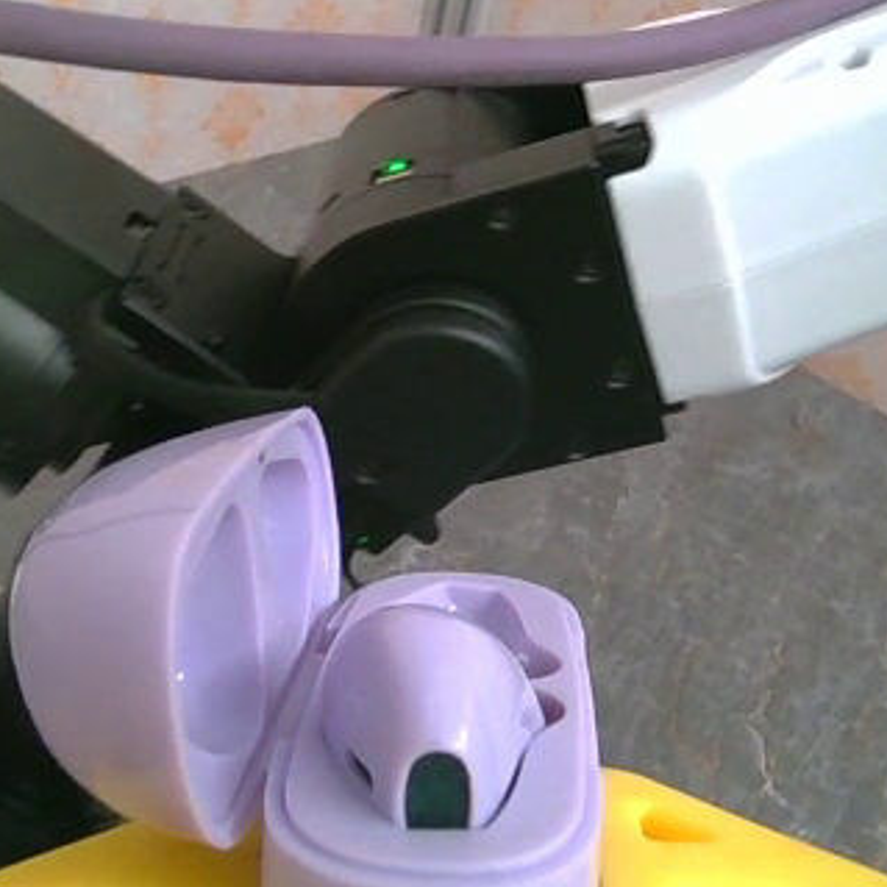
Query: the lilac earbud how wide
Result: 1.3 centimeters
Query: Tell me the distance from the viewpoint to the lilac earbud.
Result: 6.0 centimeters
